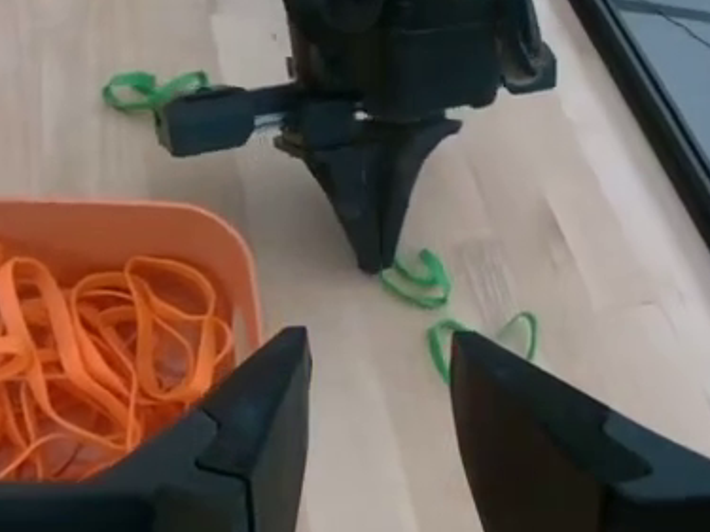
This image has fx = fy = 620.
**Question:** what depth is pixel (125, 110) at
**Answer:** around 12 inches

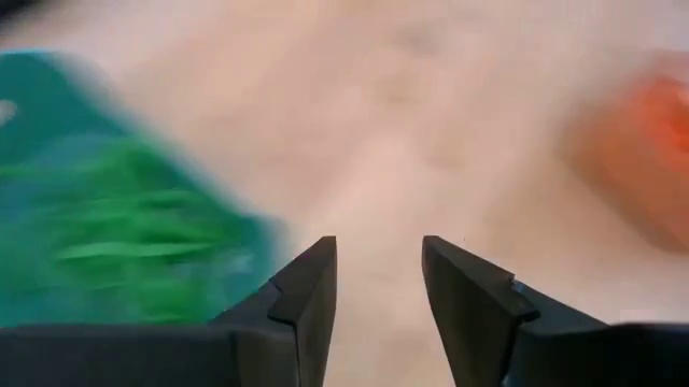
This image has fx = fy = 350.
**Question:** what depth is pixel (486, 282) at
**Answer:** around 3 inches

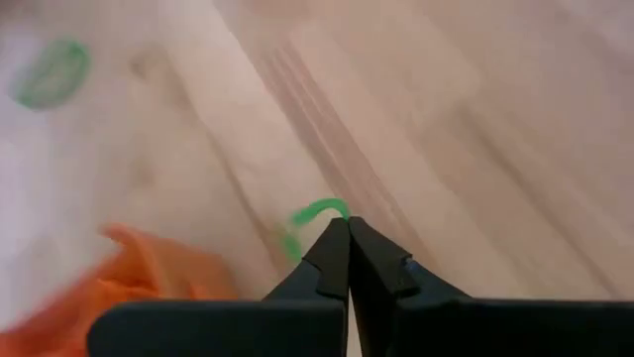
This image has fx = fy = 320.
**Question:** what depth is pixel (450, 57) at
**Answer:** around 6 inches

